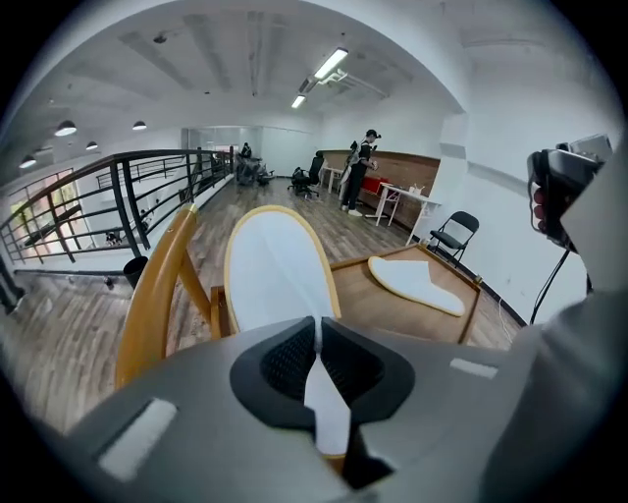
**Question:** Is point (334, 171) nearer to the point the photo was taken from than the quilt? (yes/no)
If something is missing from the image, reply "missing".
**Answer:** missing

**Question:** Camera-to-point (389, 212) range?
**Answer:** 2.96 meters

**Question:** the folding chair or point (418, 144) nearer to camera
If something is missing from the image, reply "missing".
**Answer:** the folding chair

